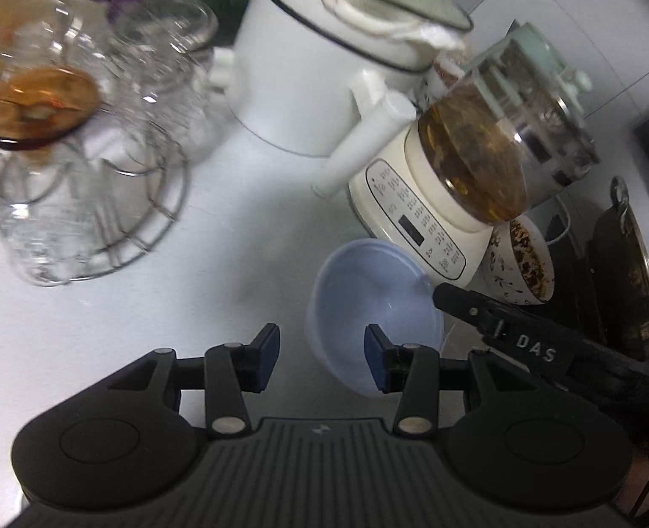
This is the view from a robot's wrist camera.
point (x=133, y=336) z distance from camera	180 mm
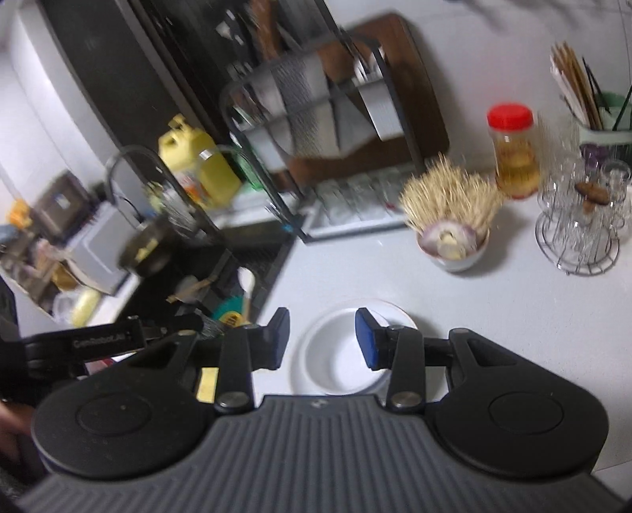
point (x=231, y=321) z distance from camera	707 mm
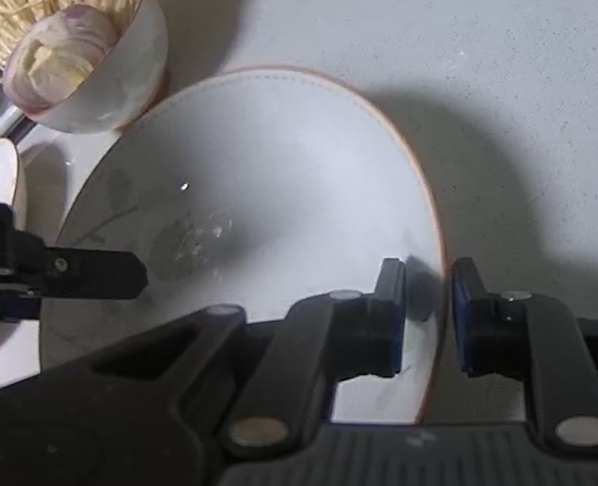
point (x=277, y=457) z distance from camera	60 mm
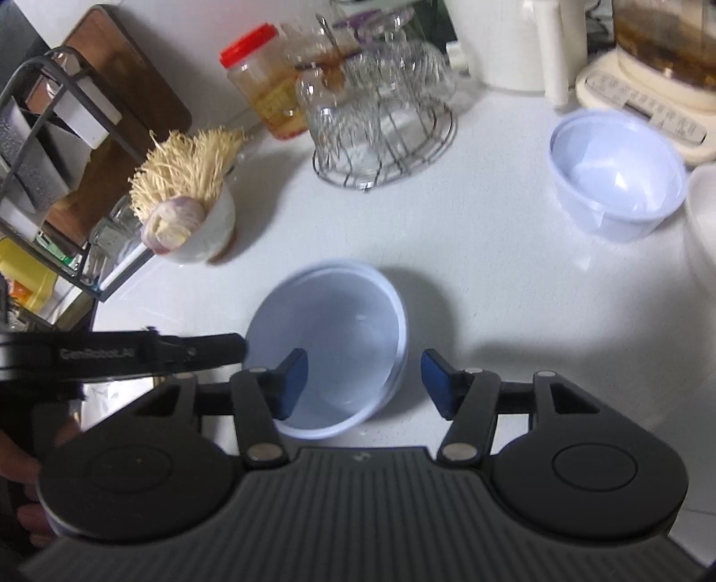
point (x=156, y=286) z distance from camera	407 mm
